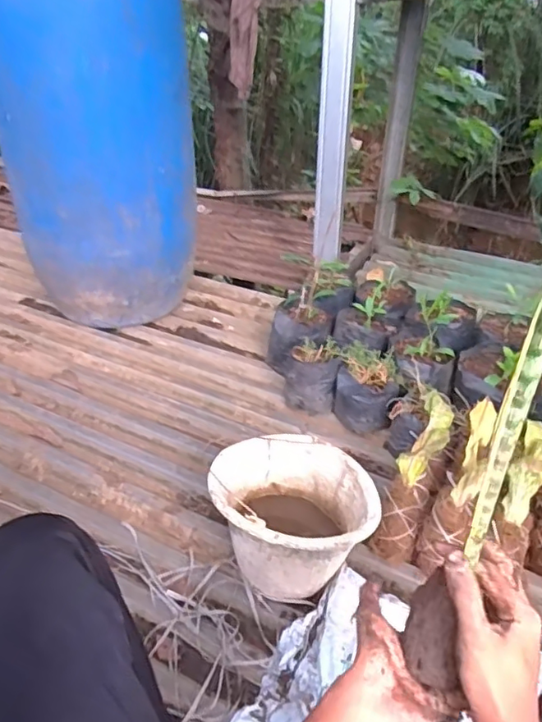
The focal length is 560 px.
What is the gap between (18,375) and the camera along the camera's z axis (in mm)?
1318

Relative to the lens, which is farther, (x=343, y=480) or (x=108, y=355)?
(x=108, y=355)

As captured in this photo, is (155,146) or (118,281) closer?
(155,146)

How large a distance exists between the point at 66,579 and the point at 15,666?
2.56 inches

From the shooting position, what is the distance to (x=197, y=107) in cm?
217.4

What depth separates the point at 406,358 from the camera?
1.140 metres

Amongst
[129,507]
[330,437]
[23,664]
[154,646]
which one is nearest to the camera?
[23,664]

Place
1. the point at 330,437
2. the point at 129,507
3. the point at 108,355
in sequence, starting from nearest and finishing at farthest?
the point at 129,507 → the point at 330,437 → the point at 108,355

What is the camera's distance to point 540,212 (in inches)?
49.75

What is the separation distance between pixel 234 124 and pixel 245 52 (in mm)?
954

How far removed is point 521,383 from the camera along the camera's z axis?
41.5 centimetres

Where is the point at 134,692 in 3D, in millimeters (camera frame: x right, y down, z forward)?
(-104, 251, 428)

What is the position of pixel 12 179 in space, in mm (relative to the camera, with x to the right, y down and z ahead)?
(-591, -416, 1289)

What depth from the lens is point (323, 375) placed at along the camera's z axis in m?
1.163

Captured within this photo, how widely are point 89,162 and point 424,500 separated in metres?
0.998

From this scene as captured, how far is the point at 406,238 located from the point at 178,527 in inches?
51.52

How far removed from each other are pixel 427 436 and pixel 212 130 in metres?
1.720

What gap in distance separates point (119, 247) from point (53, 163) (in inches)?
9.27

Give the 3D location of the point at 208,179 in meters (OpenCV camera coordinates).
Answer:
(-0.261, -0.755, 2.341)

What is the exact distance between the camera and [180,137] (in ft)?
4.193

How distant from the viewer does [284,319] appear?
4.223 ft

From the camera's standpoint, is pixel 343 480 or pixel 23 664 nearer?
pixel 23 664

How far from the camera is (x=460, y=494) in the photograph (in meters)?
0.888
